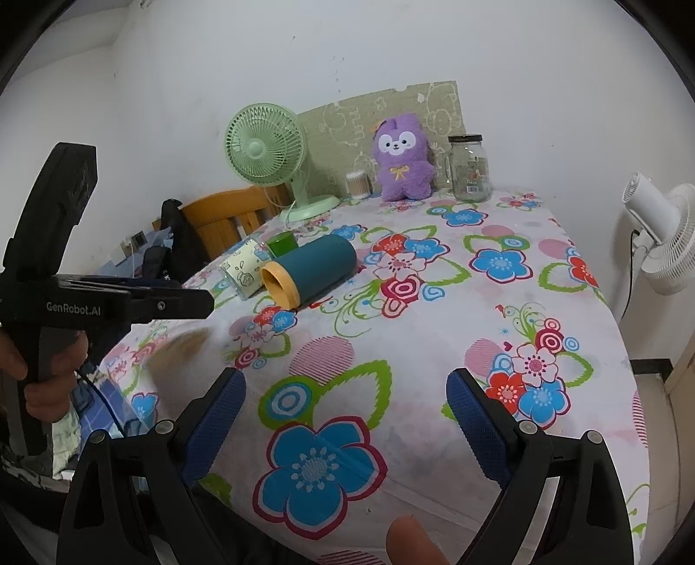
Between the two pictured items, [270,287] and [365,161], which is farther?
[365,161]

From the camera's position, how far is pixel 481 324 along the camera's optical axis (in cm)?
21.7

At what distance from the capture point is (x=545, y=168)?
465mm

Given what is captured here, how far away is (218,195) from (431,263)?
88.9 centimetres

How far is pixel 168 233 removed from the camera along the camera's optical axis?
0.995m

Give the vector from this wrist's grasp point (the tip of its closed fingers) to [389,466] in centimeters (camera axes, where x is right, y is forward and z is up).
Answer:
(2.6, 1.0, -6.7)

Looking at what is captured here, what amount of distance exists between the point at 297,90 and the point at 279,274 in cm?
65.1

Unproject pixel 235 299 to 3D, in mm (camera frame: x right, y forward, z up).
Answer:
(-167, 381, -3)

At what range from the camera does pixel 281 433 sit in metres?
0.177

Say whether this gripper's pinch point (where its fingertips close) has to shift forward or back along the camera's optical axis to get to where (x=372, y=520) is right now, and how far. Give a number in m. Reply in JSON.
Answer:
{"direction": "back", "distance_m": 0.018}

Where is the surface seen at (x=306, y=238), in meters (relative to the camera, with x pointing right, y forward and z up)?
(-0.077, 0.518, 0.116)

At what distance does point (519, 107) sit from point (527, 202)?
0.258m

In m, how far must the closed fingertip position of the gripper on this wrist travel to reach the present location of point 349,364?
0.095

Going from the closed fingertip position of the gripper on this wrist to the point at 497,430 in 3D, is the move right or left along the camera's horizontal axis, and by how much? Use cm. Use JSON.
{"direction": "right", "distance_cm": 4.7}

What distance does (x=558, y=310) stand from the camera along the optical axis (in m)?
0.195

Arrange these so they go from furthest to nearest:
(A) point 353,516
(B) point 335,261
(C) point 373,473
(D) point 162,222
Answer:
(D) point 162,222
(B) point 335,261
(C) point 373,473
(A) point 353,516

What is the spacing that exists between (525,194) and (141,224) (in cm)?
194.5

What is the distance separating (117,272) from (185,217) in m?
0.521

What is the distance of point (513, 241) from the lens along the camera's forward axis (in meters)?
0.317

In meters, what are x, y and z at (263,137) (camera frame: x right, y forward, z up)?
(-0.187, 0.511, 0.362)

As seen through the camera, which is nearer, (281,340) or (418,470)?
(418,470)

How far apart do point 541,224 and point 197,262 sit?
3.951ft

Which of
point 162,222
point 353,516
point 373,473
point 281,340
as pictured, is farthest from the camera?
point 162,222

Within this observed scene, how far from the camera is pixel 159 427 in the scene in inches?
2.50

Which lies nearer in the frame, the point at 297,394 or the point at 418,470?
the point at 418,470

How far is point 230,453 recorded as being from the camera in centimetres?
16.7

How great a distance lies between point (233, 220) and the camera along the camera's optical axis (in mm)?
967
